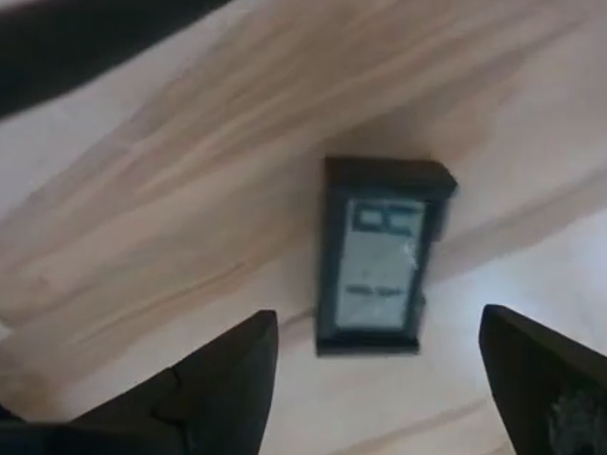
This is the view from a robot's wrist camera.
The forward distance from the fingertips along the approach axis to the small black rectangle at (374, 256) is 3 cm.
